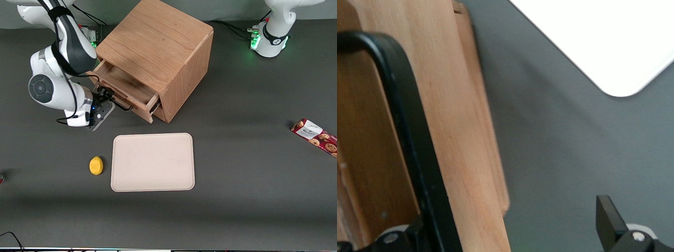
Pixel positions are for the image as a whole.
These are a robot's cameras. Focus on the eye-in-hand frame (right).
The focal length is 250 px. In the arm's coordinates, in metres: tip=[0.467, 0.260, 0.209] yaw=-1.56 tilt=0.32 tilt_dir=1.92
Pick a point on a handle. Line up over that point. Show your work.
Handle: at (411, 146)
Spot straight below the gripper: (576, 115)
Error right in the image ≈ -0.026 m
Error up in the image ≈ 0.051 m (measured parallel to the ground, though from here the point appears below the landing spot)
Image right, in the arm's axes = (cos(yaw), sin(yaw)) = (cos(-1.56), sin(-1.56)) = (0.011, -1.000)
Image up, in the arm's axes = (-sin(yaw), cos(yaw)) = (1.000, 0.011)
Move = error right · image right + error up · image up = -0.026 · (0.011, -1.000) + 0.051 · (1.000, 0.011) = (0.051, 0.027) m
Target = tip + move = (0.467, 0.260) + (0.051, 0.027) = (0.518, 0.287) m
Distance to move = √(0.051² + 0.027²) = 0.058 m
Lined up before moving (within 0.02 m)? 0.058 ≥ 0.02, so no
